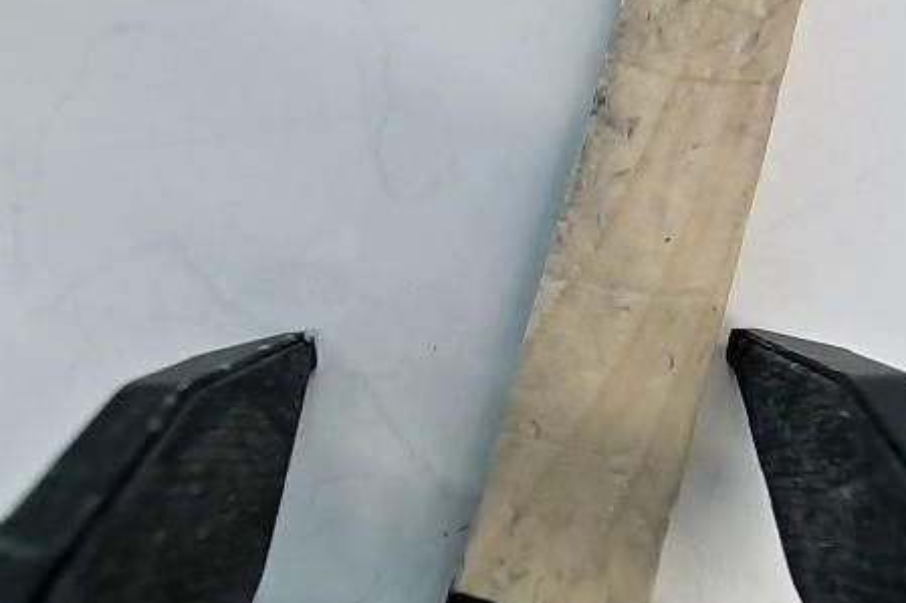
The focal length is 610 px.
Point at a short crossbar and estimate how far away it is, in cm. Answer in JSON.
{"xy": [664, 228], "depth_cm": 9.5}
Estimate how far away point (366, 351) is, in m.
0.104
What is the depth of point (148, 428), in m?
0.062
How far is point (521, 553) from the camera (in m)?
0.085
